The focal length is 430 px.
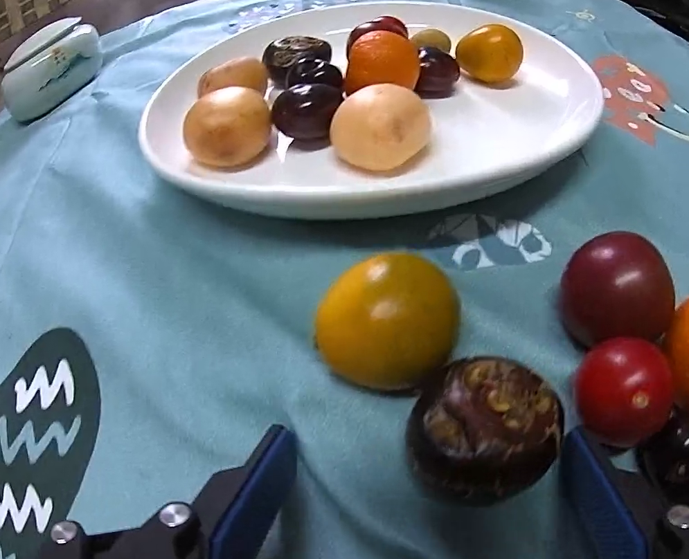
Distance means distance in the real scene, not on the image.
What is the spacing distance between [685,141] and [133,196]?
336 mm

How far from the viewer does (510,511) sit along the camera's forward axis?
96 mm

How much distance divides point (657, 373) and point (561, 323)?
0.048 meters

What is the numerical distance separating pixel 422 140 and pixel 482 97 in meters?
0.082

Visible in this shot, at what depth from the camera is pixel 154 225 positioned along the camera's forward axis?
0.625 feet

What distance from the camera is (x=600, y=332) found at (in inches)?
4.18

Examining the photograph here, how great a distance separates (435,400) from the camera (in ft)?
0.332

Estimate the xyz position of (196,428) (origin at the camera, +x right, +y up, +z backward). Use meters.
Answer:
(-0.049, -0.046, -0.125)

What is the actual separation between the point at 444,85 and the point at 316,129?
0.275ft

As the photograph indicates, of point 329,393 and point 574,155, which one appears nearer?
point 329,393

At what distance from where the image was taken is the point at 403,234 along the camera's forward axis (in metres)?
0.167

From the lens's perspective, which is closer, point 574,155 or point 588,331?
point 588,331

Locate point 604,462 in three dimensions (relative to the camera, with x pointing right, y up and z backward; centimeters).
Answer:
(5.9, -4.3, -7.9)

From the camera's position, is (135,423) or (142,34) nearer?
(135,423)

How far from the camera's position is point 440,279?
116 millimetres

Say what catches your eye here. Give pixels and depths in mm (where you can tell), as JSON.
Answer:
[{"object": "lidded ceramic jar", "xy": [52, 68]}, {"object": "dark plum", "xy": [688, 463], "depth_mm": 76}, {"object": "small red tomato", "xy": [624, 389], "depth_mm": 86}, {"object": "white oval plate", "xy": [497, 149], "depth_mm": 190}, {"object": "dark red tomato", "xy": [619, 287], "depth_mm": 103}, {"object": "dark brown wrinkled fruit", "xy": [484, 429], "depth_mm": 92}]

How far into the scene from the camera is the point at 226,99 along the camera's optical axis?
0.187 m

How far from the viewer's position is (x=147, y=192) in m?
0.210
